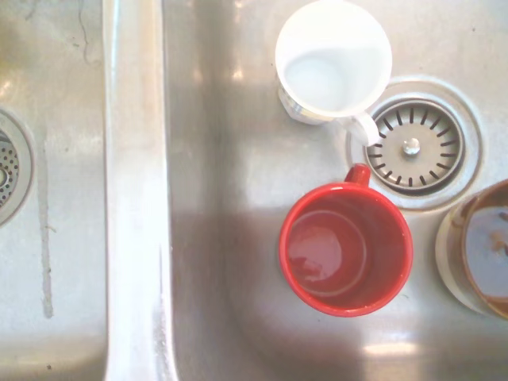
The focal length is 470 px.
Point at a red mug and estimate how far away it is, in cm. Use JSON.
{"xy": [346, 249], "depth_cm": 40.6}
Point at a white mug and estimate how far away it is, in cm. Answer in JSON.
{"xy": [333, 60], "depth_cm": 39.9}
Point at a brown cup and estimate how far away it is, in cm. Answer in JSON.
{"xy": [484, 249], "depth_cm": 39.6}
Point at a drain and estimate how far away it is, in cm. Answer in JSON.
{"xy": [411, 148], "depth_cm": 41.7}
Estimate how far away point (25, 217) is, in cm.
41.0
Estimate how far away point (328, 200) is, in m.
0.373
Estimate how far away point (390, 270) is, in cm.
35.0
